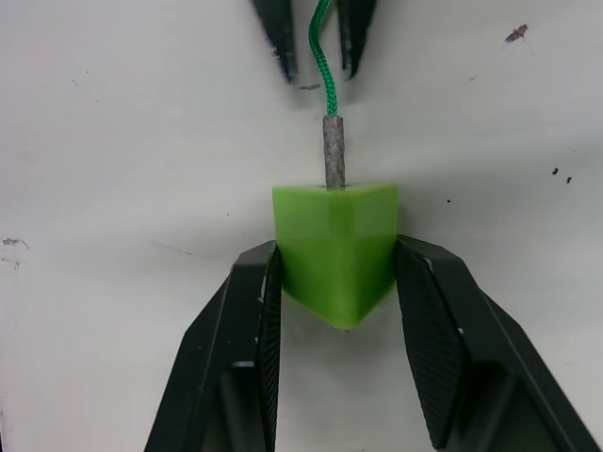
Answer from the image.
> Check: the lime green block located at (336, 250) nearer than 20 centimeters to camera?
Yes.
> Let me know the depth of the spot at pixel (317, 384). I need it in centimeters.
About 9.0 centimeters.
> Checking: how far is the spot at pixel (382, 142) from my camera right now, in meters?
About 0.098 meters.
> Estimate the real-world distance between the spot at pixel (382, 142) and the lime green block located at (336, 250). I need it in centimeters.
About 3.5 centimeters.
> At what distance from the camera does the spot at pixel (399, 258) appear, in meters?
About 0.088 meters.
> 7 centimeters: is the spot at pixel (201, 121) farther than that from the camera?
Yes.
